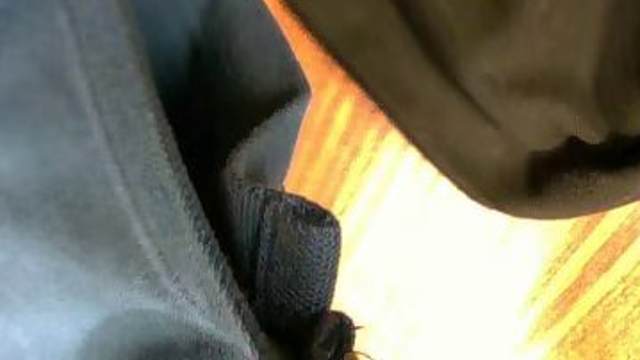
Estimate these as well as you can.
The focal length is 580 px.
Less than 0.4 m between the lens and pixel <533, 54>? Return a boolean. true
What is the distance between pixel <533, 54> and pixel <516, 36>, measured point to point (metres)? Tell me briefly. Roughly 0.008 m in a straight line.
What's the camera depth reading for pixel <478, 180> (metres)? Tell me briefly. Somewhere near 0.188 m.
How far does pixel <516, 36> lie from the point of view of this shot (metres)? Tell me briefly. About 0.158 m.
